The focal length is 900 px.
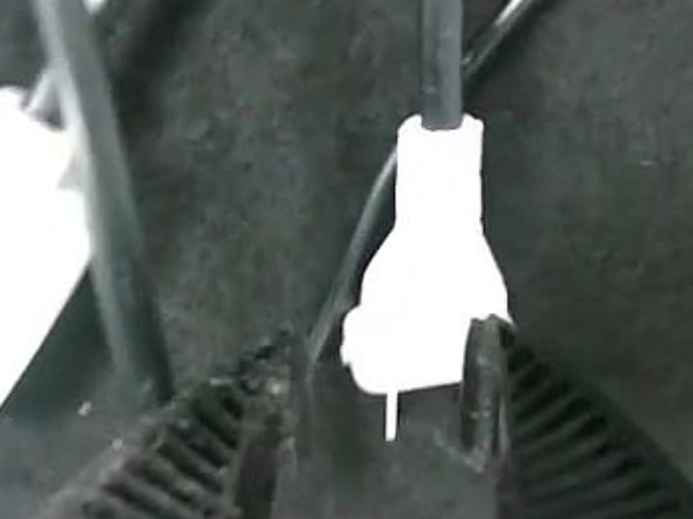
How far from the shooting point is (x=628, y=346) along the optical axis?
135 millimetres

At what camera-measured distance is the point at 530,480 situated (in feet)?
0.32

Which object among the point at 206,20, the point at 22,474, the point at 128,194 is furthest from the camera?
the point at 22,474

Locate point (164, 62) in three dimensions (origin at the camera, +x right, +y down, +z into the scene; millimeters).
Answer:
(-24, -26, 119)

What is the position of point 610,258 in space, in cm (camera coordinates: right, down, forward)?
(3.8, 0.0, 12.9)

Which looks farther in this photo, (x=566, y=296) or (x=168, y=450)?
(x=566, y=296)

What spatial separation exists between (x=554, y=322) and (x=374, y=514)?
0.04 metres

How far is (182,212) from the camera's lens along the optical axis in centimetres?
12.8

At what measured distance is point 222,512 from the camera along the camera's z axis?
0.319 feet

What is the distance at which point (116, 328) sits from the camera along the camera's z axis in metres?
0.10

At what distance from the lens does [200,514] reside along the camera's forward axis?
97mm

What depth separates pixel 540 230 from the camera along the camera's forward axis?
12.8 cm

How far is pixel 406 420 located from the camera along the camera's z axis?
0.467 ft

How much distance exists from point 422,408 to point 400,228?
0.04 m

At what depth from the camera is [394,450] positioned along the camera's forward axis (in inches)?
5.69

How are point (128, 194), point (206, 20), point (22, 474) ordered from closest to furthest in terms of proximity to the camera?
point (128, 194)
point (206, 20)
point (22, 474)

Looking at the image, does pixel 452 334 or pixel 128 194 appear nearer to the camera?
pixel 128 194

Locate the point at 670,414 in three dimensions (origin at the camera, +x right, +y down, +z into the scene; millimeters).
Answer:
(50, 24, 140)

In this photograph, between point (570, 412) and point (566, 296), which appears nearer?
point (570, 412)

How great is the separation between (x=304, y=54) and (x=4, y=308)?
5.0 centimetres

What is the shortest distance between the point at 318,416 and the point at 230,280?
2.7cm

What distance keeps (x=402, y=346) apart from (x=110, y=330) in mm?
39

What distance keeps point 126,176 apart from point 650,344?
0.08 m
